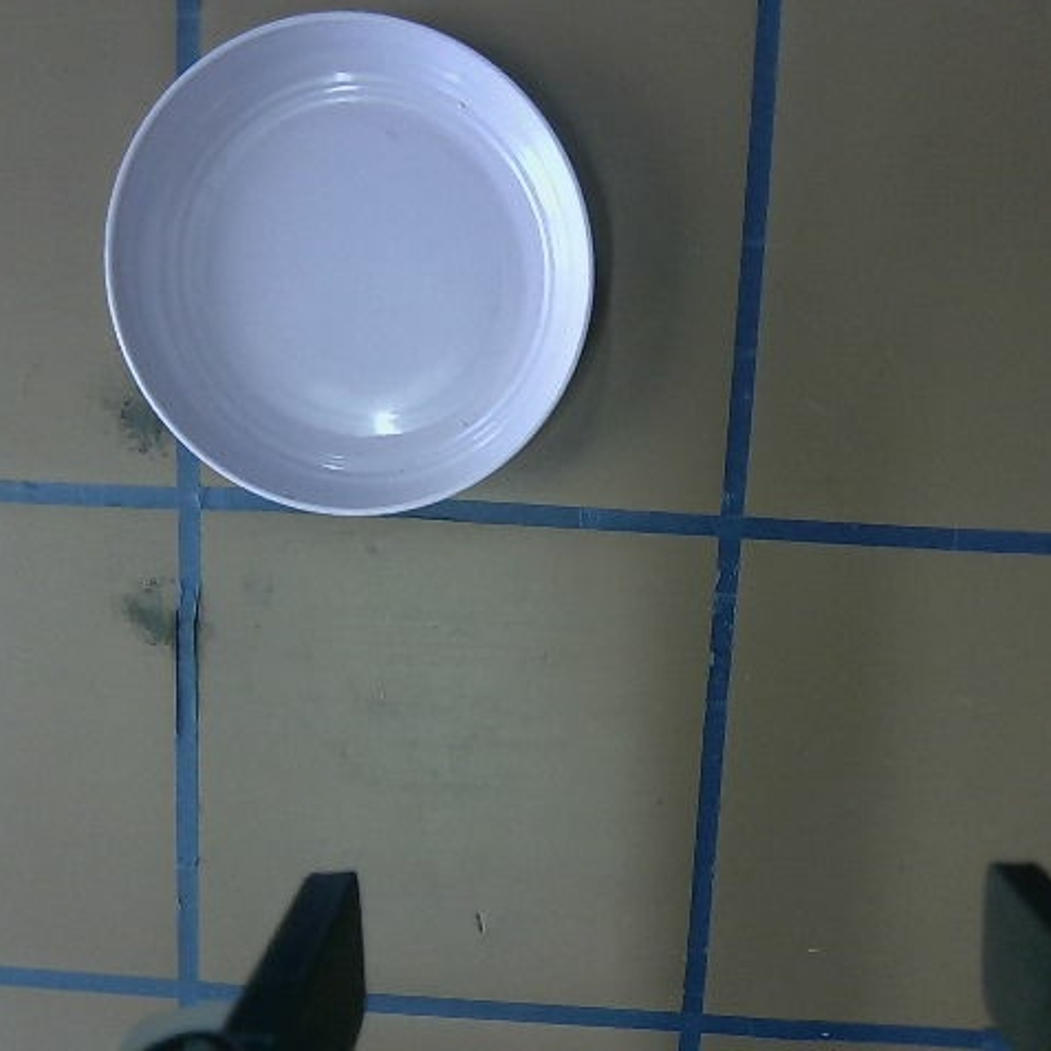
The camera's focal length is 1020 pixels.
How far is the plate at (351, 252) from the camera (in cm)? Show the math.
Physical size ≈ 19.7 cm
Opposite edges: (106, 263), (591, 263)
Size in the image = 591 − 106 = 485 px
Distance = focal length × physical size / size in the image = 1020 × 19.7 / 485 = 41.4 cm
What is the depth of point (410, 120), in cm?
42.2
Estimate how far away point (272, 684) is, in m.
0.464
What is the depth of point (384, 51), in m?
0.407
